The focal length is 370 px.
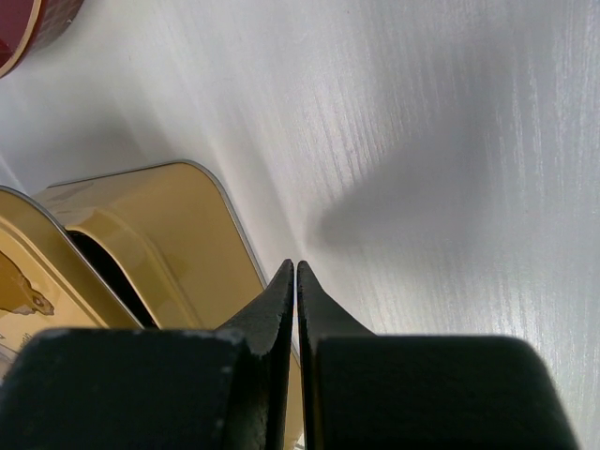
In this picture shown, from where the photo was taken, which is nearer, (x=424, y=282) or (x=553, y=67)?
(x=553, y=67)

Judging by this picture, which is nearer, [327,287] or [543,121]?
[543,121]

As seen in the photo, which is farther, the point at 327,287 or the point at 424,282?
the point at 327,287

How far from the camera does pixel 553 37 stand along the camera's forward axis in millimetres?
85

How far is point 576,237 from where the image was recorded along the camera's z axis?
105mm

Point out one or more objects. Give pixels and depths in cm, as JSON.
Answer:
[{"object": "red plate", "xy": [37, 19], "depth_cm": 13.7}]

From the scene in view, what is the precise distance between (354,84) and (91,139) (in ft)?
0.519

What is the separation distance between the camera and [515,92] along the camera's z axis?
0.308 feet

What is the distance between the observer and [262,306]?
0.096 m

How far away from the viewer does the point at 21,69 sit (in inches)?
7.84

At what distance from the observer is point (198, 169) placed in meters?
0.166

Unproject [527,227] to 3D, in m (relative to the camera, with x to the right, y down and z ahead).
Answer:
(0.068, 0.001, 0.110)

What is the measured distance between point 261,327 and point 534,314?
3.91 inches

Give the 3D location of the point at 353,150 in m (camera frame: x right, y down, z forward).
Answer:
(0.018, -0.025, 0.126)

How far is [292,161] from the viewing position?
141mm

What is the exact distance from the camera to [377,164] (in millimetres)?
124

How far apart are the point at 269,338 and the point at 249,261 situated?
10.9 centimetres

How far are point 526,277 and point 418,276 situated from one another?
3.6cm
